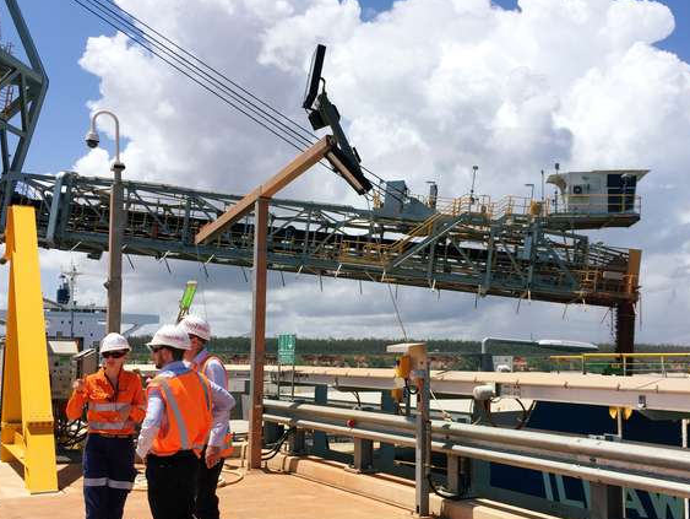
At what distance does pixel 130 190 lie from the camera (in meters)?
34.3

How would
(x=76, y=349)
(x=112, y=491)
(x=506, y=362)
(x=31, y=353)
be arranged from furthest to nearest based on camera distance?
(x=506, y=362) > (x=76, y=349) > (x=31, y=353) > (x=112, y=491)

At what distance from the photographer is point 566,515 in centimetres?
627

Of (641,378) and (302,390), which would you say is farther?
(302,390)

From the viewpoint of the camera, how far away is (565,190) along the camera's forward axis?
38.9m

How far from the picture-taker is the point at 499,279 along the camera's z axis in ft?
125

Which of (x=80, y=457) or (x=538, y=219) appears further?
(x=538, y=219)

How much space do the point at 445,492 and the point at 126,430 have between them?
3.14m

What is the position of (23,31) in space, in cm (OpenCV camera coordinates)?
(-1612, -1143, 3839)

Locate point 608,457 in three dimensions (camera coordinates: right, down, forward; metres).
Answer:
(1.98, 1.48, 5.38)

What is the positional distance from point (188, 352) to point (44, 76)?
3656 cm

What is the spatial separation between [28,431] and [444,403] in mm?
16956

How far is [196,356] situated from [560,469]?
3137 millimetres

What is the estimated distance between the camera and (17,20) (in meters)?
38.6

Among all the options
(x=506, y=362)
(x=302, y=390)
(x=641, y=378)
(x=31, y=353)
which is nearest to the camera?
(x=31, y=353)

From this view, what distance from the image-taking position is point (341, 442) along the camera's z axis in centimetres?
2343

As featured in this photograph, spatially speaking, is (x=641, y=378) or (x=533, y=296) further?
(x=533, y=296)

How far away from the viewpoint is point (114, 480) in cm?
592

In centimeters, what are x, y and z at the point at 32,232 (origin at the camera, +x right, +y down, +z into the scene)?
(-490, -41, 1181)

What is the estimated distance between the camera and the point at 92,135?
40.2ft

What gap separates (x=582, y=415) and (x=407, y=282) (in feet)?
54.0

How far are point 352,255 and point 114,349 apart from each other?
99.9ft

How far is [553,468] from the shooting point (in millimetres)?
5820
